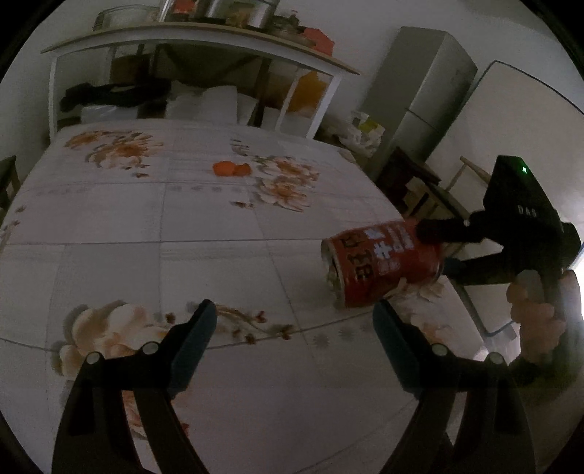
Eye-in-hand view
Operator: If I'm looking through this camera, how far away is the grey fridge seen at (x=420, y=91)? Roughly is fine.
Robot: 120cm
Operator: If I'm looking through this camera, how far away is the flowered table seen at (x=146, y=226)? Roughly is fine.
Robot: 17cm
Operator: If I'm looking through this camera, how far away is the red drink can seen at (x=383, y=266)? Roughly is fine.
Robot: 15cm
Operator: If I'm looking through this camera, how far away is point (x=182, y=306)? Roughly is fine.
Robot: 14cm
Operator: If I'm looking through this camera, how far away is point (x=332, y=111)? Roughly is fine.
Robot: 180cm
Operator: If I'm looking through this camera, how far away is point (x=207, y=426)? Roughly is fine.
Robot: 9cm
